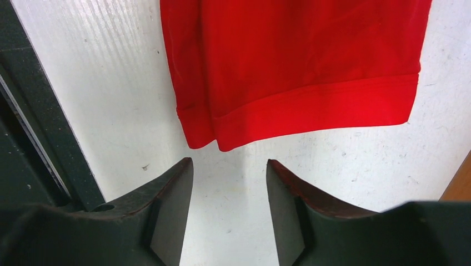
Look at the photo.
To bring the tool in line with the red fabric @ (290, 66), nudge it right.
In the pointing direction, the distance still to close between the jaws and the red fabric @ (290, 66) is 57 mm.
